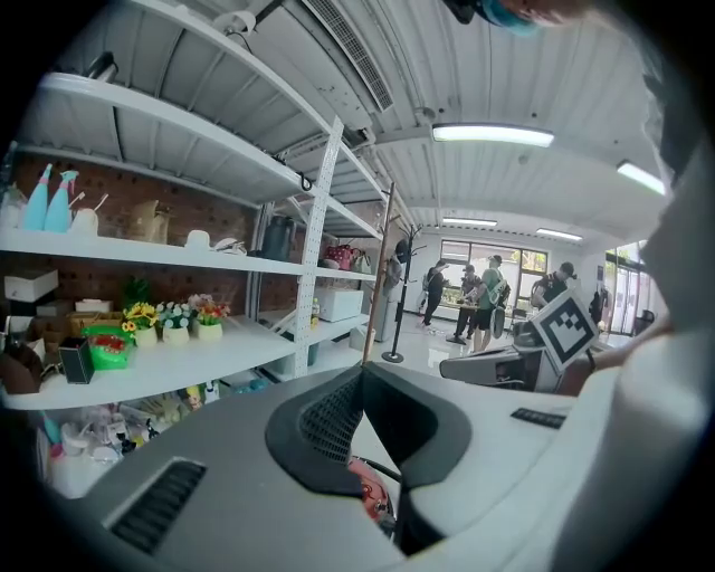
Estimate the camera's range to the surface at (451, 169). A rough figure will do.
2.2 meters
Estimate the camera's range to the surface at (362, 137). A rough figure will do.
1.6 meters
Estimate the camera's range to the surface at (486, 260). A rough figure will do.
4.6 meters
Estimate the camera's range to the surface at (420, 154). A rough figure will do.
2.0 meters
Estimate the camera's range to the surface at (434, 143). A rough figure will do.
1.7 meters
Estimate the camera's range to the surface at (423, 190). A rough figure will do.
3.0 meters
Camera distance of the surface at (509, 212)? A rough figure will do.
2.6 meters
